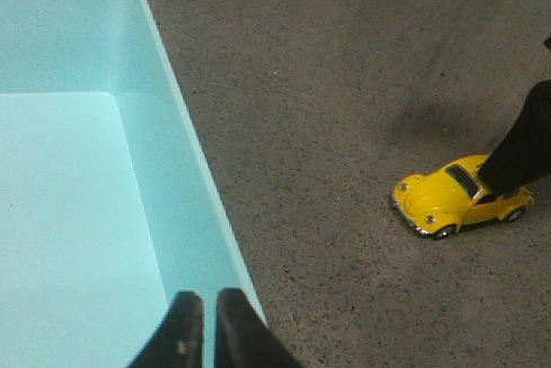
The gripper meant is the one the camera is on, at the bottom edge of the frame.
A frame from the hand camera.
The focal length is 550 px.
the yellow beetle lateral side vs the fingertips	Right
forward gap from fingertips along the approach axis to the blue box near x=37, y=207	226 mm
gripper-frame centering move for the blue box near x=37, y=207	104 mm to the left / 54 mm down
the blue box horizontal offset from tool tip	104 mm to the left
